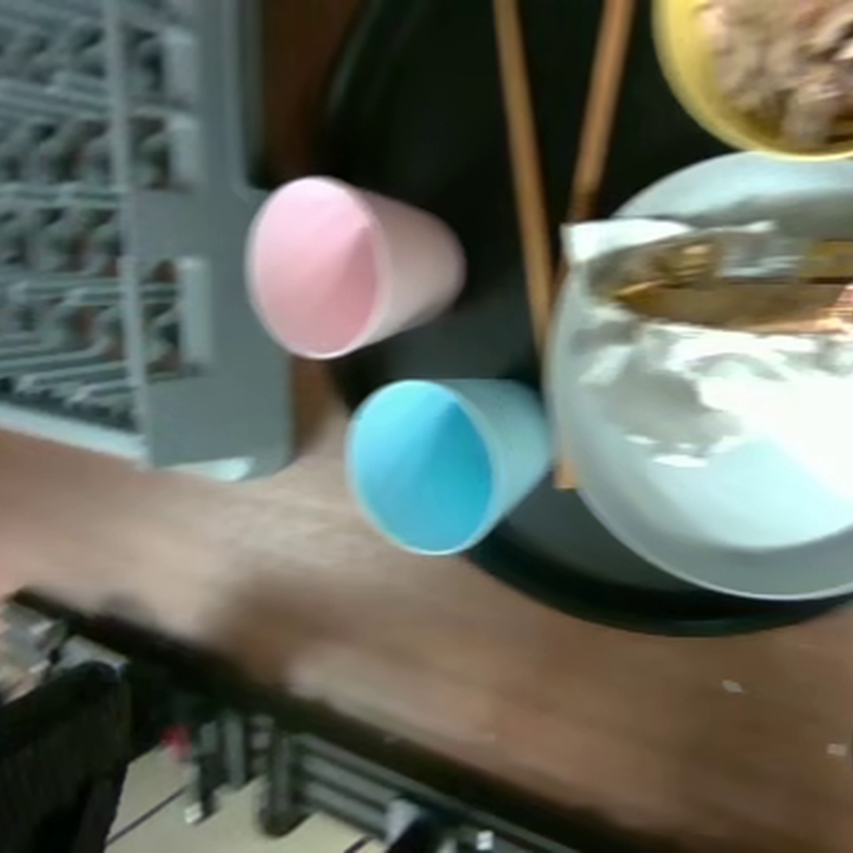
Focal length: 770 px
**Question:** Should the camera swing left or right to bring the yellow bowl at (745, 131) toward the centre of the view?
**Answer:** right

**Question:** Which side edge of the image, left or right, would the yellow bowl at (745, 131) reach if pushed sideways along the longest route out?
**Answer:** left

